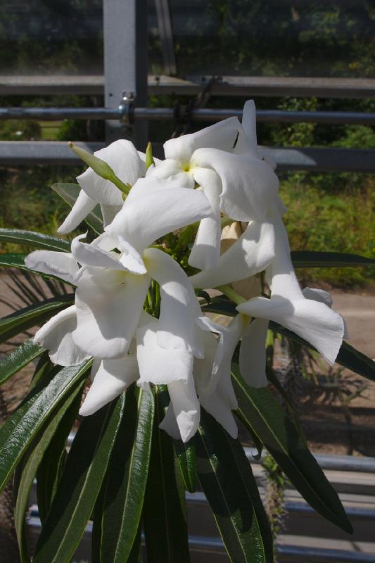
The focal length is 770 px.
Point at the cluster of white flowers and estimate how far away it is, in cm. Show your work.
Pixel: (144, 262)
Edges: (161, 425), (248, 101)
Size in the image = √((248 - 161)² + (425 - 101)²) = 335 px
Physical size ≈ 22.4 cm
Depth = focal length × physical size / size in the image = 770 × 22.4 / 335 = 51.5 cm
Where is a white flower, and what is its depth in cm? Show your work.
Pixel: (295, 304)
Edges: (274, 214), (333, 362)
Size in the image = √((333 - 274)² + (362 - 214)²) = 159 px
Physical size ≈ 10.5 cm
Depth = focal length × physical size / size in the image = 770 × 10.5 / 159 = 50.8 cm
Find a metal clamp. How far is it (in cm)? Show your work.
Pixel: (126, 108)
Edges: (126, 127), (127, 92)
Size in the image = √((127 - 126)² + (127 - 92)²) = 35 px
Physical size ≈ 5.3 cm
Depth = focal length × physical size / size in the image = 770 × 5.3 / 35 = 116.6 cm
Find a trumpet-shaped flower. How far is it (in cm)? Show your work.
Pixel: (105, 187)
Edges: (65, 233), (134, 147)
Size in the image = √((134 - 65)² + (233 - 147)²) = 110 px
Physical size ≈ 8.6 cm
Depth = focal length × physical size / size in the image = 770 × 8.6 / 110 = 60.2 cm
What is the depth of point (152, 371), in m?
0.482
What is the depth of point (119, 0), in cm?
115.8
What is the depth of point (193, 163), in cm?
55.0
